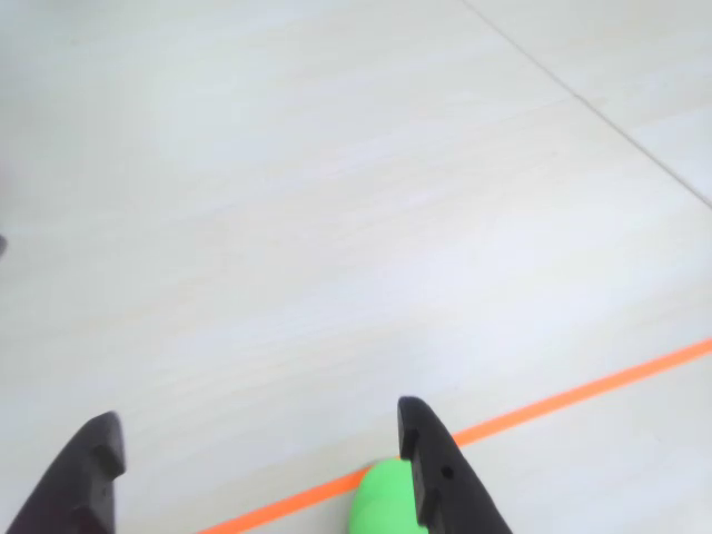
Input: Which sits in front relative to the camera, pixel <274, 500> or pixel <536, 20>?
A: pixel <274, 500> B: pixel <536, 20>
Output: A
Input: Is pixel <180, 114> set back farther from the camera than pixel <454, 372>?
A: Yes B: No
Output: A
Input: How far from the camera would you say pixel <404, 53> is?
A: 26.2 centimeters B: 43.5 centimeters C: 72.2 centimeters
Output: B
